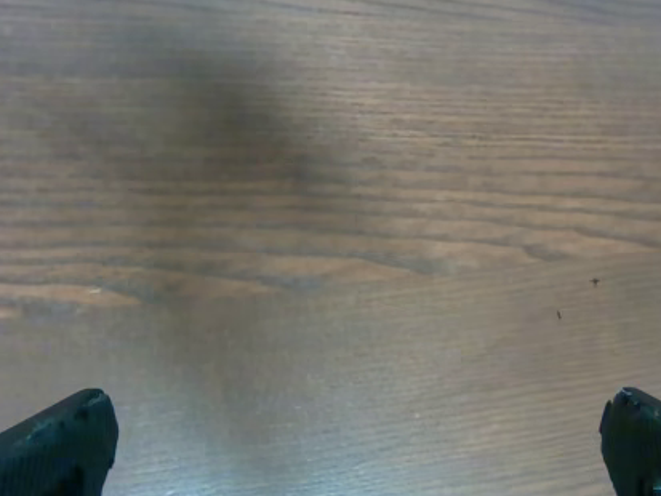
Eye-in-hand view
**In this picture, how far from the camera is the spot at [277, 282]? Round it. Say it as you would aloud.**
thirty-one centimetres

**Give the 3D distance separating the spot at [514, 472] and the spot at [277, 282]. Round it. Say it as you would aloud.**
eighteen centimetres

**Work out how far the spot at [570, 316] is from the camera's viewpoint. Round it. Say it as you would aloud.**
thirty-four centimetres

